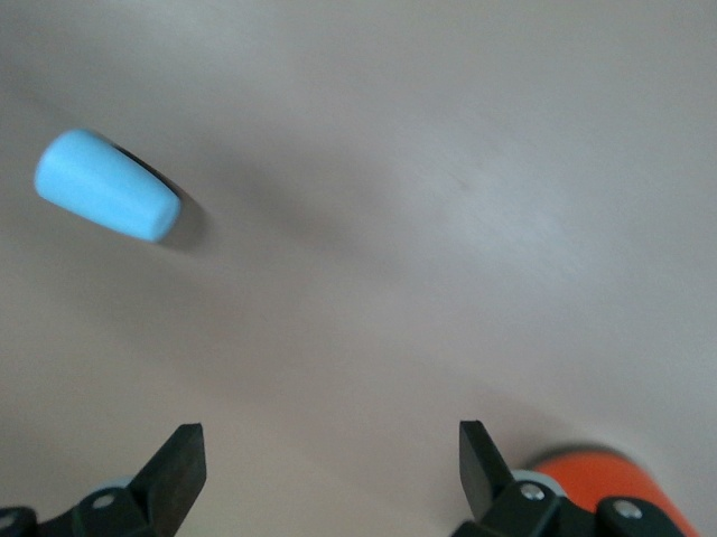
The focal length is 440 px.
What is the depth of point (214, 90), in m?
0.429
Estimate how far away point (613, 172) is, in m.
0.421
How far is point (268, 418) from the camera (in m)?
0.510
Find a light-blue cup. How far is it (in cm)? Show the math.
Position in the image: (85, 176)
Opposite edges: (92, 221), (125, 155)
Apparent span = sqrt((125 - 92)**2 + (221 - 155)**2) = 74 px
Physical span ~ 7.1 cm
Depth = focal length * physical span / apparent span = 440 * 7.1 / 74 = 42.2 cm
